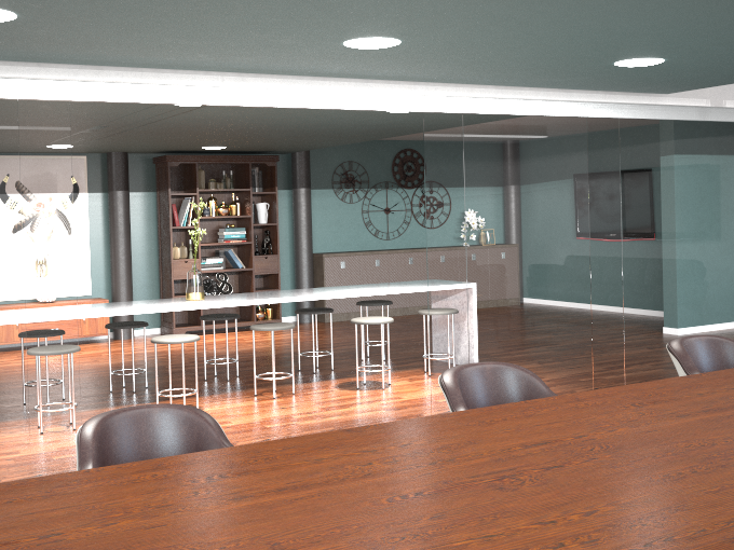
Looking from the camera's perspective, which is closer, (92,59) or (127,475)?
(127,475)

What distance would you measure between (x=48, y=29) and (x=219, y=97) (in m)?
1.38

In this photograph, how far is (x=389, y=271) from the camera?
11.8 metres

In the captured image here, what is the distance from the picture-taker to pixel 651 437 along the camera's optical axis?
2.48m

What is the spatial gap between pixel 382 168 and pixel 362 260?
1337 mm

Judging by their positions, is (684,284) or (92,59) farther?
(684,284)

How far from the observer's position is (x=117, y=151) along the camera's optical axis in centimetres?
1018

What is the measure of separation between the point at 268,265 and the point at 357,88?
19.3 ft

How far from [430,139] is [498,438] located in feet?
10.8

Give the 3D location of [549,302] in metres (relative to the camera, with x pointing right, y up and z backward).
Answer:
(1.15, -0.17, -6.07)

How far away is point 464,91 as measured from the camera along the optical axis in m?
5.56

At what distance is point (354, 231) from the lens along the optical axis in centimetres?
1204

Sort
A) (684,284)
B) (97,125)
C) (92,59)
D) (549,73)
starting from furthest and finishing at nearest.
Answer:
(97,125)
(684,284)
(549,73)
(92,59)

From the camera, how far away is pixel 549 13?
141 inches

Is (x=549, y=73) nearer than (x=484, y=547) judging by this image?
No

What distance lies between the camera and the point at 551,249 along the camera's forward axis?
606 cm

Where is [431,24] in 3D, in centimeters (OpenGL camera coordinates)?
(25, 98, -371)

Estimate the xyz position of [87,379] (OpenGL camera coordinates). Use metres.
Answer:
(-2.29, -0.85, -7.89)

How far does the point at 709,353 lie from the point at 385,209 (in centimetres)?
848

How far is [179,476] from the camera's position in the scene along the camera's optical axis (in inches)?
87.9

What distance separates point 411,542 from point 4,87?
3410mm

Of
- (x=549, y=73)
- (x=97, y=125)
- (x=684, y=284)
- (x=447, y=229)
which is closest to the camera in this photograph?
(x=549, y=73)

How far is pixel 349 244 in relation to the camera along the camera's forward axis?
12.0 metres
